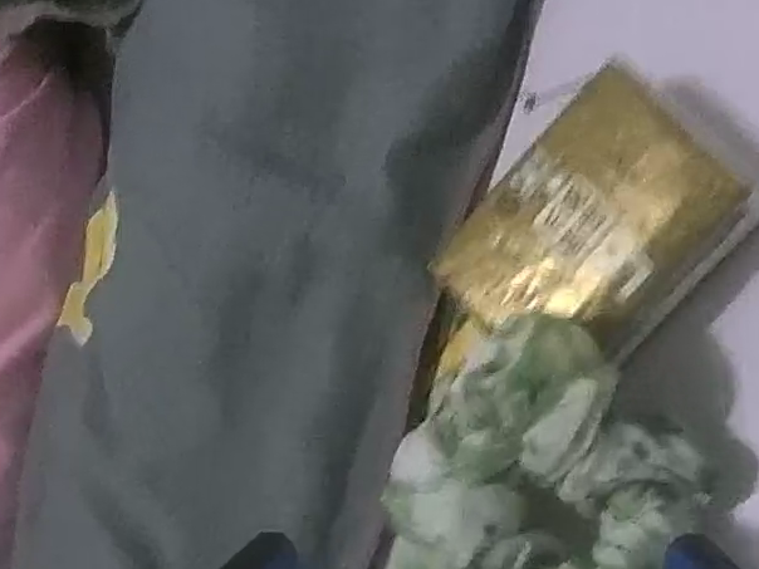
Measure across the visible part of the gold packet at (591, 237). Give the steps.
Physical span ≈ 6.2 cm
Endpoints: (522, 313), (689, 133)
Span in the image = sqrt((689 - 522)^2 + (313 - 133)^2) = 246 px
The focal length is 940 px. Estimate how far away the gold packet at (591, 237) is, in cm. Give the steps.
Depth = focal length * physical span / span in the image = 940 * 6.2 / 246 = 23.7 cm
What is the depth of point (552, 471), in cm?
22.4
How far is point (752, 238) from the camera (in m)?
0.236
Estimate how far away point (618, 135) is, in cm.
23.0
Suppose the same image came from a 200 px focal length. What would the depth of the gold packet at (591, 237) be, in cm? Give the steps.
Depth = focal length * physical span / span in the image = 200 * 6.2 / 246 = 5.0 cm
